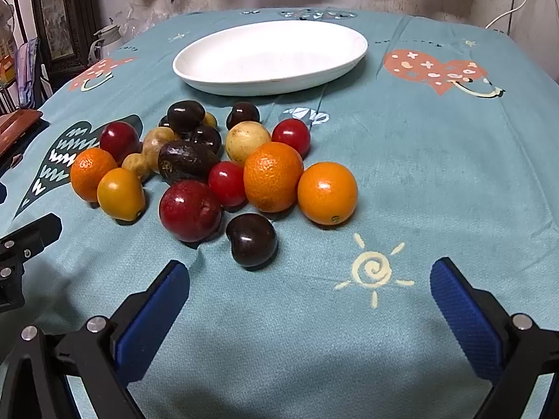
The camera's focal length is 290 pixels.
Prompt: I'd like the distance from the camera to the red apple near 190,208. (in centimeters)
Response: I'd say 15.9cm.

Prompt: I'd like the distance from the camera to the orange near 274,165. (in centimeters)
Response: I'd say 17.0cm.

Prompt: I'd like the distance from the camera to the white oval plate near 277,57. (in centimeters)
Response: I'd say 38.0cm.

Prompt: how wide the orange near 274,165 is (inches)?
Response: Probably around 1.3in.

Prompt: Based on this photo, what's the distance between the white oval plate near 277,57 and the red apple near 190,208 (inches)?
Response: Best guess: 11.5in.

